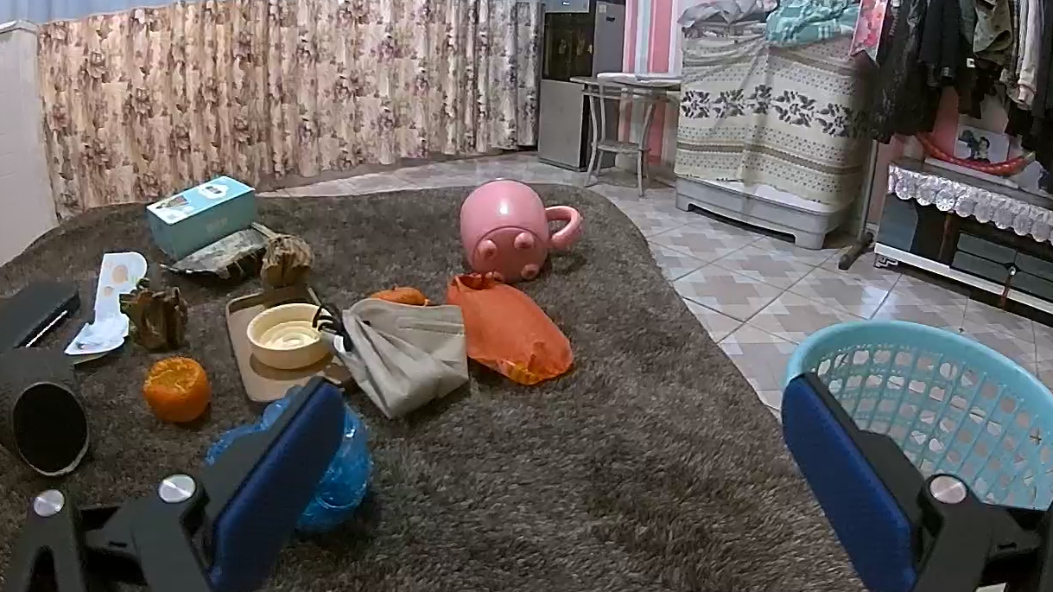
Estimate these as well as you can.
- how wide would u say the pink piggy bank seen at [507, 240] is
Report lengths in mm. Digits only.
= 83
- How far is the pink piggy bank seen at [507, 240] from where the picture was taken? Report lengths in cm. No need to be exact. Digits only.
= 43
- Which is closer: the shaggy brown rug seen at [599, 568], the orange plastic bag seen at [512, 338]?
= shaggy brown rug
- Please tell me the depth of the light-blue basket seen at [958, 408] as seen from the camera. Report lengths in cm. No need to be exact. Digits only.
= 35
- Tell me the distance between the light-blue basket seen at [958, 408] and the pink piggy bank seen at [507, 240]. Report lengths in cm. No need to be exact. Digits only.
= 43
